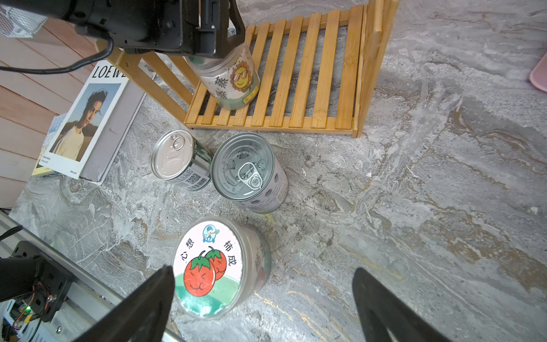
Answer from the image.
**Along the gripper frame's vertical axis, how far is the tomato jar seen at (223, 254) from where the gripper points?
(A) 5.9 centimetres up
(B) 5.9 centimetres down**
B

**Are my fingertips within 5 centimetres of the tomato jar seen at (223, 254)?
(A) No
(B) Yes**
A

